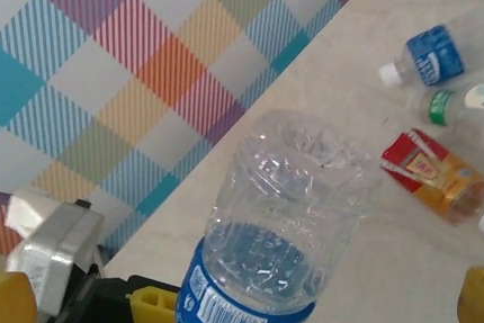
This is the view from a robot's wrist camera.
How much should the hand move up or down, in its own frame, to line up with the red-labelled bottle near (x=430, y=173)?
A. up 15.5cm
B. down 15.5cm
B.
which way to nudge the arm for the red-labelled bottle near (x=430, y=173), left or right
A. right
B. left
A.
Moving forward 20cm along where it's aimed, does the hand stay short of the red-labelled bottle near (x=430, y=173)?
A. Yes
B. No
A.
